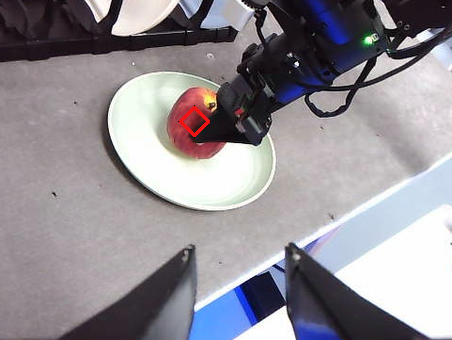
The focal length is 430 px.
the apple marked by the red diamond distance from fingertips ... 31.7 centimetres
